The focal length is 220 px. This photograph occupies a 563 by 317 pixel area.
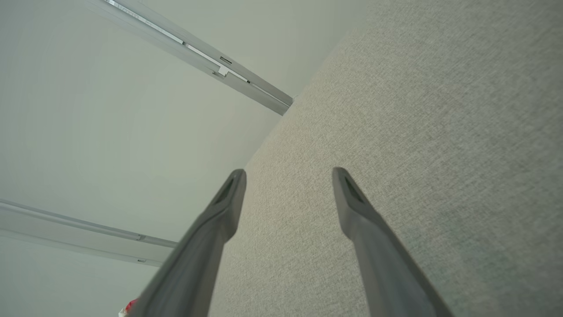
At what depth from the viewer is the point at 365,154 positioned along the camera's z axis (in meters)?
0.195

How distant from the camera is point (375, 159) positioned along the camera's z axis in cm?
18.4

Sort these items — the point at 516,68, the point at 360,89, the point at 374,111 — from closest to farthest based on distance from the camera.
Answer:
1. the point at 516,68
2. the point at 374,111
3. the point at 360,89

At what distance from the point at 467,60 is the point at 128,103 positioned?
85.1cm

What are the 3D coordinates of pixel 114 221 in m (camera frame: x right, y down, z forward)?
(-0.826, 0.319, 1.054)

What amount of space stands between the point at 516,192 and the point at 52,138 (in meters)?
1.156

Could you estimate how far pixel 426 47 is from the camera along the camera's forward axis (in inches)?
7.34

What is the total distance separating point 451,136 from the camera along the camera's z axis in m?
0.142

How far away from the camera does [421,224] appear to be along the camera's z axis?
0.448 feet

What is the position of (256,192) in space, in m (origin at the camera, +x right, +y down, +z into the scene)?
(-0.041, 0.058, 0.360)

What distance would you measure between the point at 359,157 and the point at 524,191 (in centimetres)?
10.9

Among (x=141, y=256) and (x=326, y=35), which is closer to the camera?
(x=326, y=35)

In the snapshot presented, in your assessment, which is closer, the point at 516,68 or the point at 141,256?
the point at 516,68

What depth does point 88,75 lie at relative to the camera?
0.641 meters

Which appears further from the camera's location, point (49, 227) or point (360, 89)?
point (49, 227)

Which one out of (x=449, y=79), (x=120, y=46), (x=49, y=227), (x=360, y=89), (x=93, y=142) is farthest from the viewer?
(x=49, y=227)

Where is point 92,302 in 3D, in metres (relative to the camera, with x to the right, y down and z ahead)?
(-1.073, 0.826, 1.174)

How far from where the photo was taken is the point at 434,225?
13.1 cm

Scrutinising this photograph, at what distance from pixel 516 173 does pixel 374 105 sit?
121 mm

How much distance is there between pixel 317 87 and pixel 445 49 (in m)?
0.187

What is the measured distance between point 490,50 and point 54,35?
3.015ft

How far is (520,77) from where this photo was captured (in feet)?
0.397

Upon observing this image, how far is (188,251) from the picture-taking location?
6.7 centimetres
